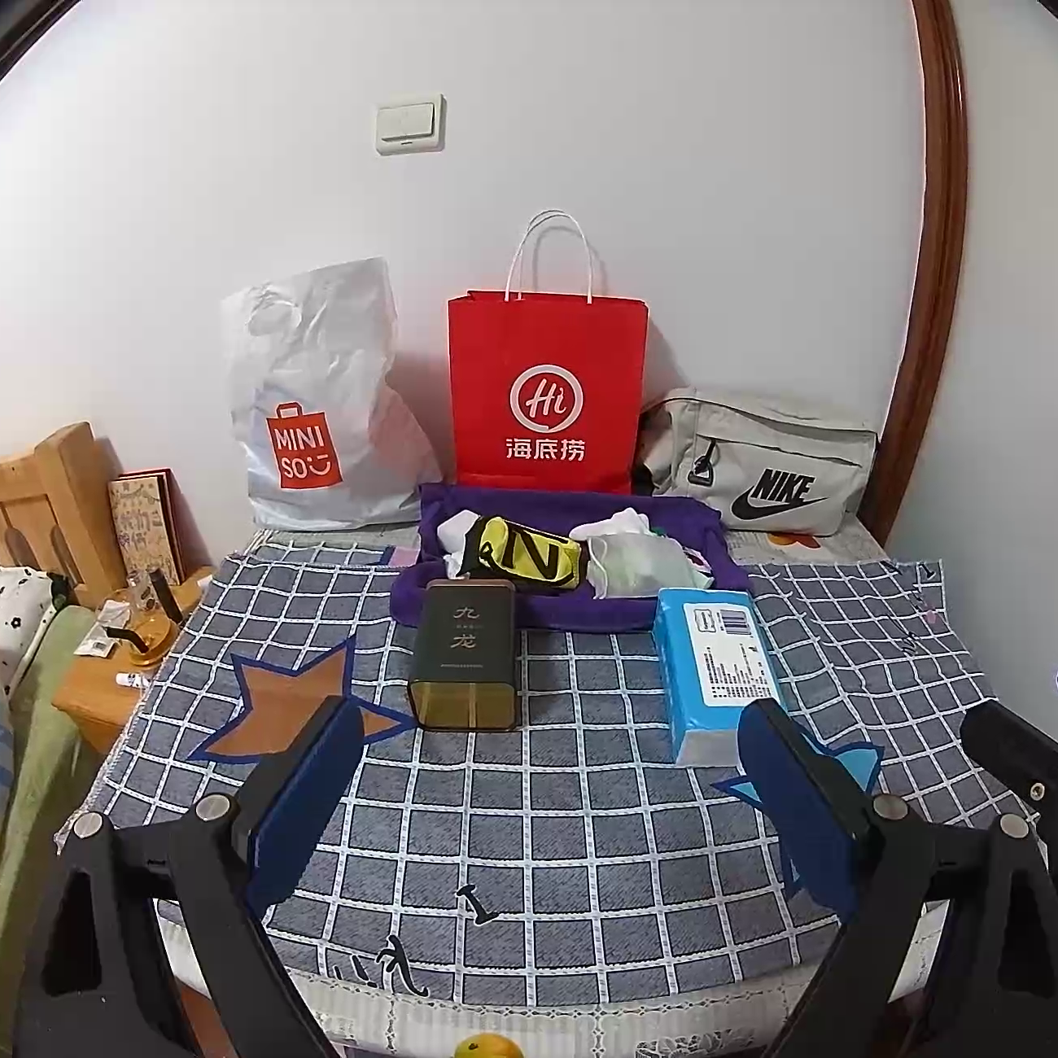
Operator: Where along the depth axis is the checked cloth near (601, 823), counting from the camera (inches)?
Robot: About 12.6 in.
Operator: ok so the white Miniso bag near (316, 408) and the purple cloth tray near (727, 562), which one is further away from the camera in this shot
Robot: The purple cloth tray.
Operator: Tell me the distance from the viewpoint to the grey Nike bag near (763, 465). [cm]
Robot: About 59.8 cm.
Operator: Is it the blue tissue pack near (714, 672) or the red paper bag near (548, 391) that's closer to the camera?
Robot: The blue tissue pack.
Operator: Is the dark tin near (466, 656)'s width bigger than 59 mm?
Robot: Yes.
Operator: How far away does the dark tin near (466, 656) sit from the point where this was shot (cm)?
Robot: About 36.3 cm.
